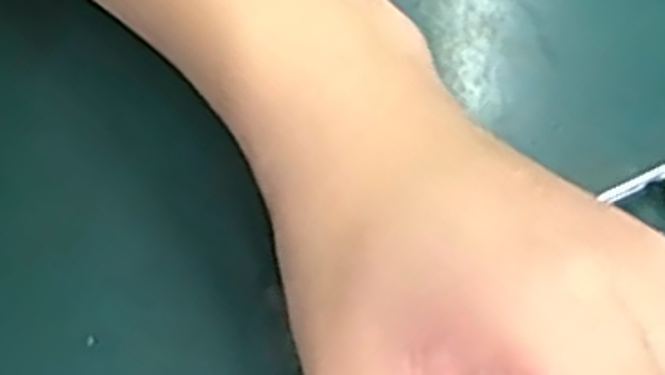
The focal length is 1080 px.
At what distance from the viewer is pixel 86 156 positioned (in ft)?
1.038

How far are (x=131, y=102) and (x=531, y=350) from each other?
175 mm

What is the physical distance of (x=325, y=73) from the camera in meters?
0.236

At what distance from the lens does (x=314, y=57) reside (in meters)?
0.239

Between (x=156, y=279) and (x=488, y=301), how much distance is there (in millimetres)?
136

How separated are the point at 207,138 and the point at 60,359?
0.250ft

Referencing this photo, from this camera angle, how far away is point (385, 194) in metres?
0.218

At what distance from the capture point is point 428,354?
203mm

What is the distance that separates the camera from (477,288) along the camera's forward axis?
0.194 meters

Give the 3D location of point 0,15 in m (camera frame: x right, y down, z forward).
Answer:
(-0.101, -0.052, 0.330)

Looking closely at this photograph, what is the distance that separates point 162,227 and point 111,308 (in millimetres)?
28

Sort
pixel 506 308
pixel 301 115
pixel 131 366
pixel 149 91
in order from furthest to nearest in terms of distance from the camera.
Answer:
pixel 149 91 > pixel 131 366 > pixel 301 115 > pixel 506 308

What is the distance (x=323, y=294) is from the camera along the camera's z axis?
0.737 ft

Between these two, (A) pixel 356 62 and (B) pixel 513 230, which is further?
(A) pixel 356 62

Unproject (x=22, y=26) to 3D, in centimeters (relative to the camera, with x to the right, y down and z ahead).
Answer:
(-9.4, -4.8, 32.9)

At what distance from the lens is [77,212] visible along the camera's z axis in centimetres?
31.1

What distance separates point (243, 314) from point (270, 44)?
89 mm

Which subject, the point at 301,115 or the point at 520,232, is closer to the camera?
the point at 520,232

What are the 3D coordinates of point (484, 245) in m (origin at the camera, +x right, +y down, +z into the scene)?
(0.028, 0.011, 0.197)

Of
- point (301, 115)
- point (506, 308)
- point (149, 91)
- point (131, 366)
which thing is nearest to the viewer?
point (506, 308)

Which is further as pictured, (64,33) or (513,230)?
(64,33)

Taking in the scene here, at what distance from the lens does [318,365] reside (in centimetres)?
22.1
